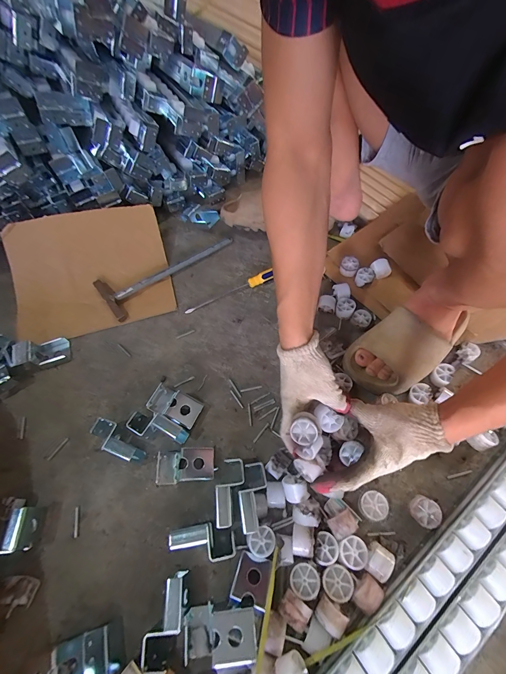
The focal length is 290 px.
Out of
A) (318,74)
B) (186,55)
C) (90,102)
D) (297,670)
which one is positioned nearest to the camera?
(318,74)

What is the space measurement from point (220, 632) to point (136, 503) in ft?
0.611

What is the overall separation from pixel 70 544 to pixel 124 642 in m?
0.136

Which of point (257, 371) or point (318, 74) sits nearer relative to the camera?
point (318, 74)

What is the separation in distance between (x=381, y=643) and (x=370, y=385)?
301 millimetres

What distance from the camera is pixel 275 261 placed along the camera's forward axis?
363 mm

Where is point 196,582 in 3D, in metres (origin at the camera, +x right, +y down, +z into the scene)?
(-0.072, 0.314, 0.375)

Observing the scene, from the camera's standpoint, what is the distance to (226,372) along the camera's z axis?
1.703 ft

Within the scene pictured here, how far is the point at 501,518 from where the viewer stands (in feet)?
1.209

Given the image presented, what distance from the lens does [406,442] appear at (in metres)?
0.344

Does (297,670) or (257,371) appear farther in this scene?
(257,371)

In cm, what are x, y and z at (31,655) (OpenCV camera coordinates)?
(-25.7, 37.0, 34.0)

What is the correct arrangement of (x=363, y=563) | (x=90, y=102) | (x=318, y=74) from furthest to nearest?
(x=90, y=102) → (x=363, y=563) → (x=318, y=74)

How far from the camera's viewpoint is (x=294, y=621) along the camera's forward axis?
0.328 meters

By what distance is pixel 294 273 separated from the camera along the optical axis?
36.1cm

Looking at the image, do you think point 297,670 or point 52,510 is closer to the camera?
point 297,670

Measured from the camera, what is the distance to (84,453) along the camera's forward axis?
18.02 inches

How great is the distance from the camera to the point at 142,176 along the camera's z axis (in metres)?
0.638

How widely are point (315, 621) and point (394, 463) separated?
0.202m

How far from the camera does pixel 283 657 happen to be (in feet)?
1.037

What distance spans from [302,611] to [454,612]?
0.546ft

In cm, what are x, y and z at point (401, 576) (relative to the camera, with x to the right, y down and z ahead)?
(18.1, 29.3, 35.8)
